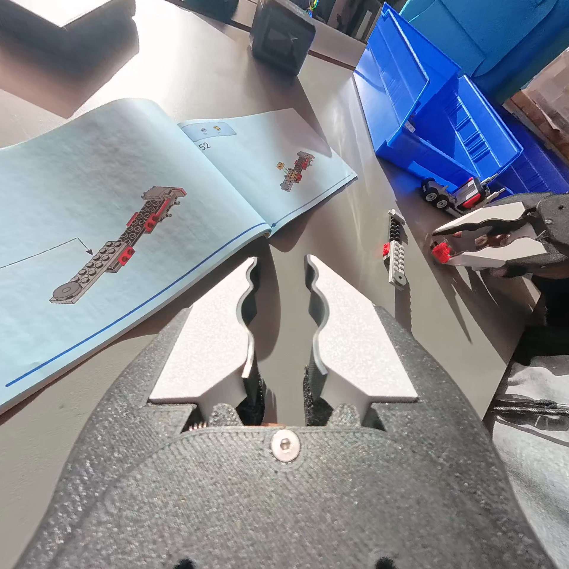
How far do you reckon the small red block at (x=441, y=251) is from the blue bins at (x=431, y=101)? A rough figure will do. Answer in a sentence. The estimated distance from the blue bins at (x=431, y=101) to the small red block at (x=441, y=251) is 450 millimeters.
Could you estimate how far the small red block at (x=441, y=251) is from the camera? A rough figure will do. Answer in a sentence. The photo places the small red block at (x=441, y=251) at a depth of 303 millimeters.
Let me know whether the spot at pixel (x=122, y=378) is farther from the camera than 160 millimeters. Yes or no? No.
